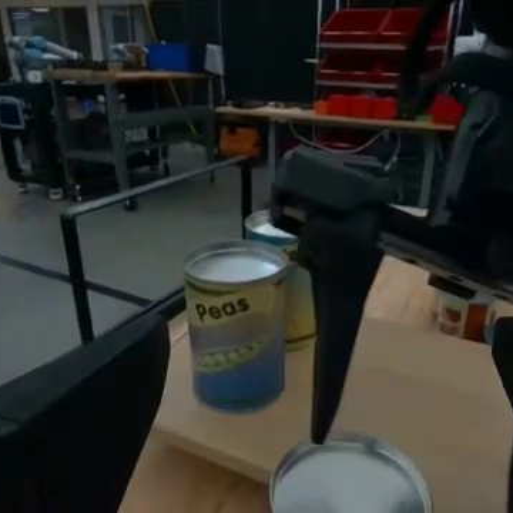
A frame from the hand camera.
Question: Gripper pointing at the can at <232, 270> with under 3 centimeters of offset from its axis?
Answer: no

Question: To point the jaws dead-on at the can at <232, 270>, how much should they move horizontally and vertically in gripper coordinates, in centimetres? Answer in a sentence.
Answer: The gripper should go 5.4 centimeters left and 5.1 centimeters down.

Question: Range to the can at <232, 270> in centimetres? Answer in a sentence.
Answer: The can at <232, 270> sits about 29.6 centimeters away.

